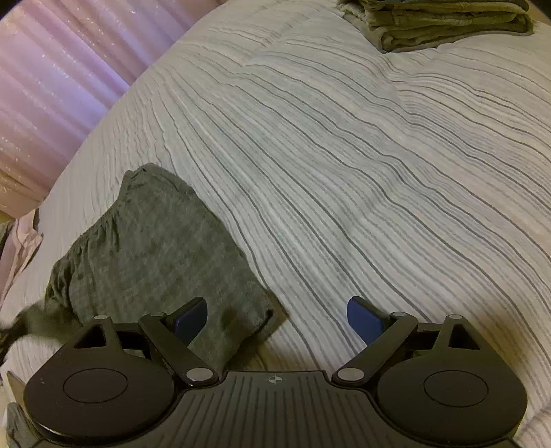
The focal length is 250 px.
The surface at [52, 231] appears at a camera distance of 61.4 cm.
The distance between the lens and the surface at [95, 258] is 32.4 cm.
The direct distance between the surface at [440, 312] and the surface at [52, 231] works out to 94.2 cm.
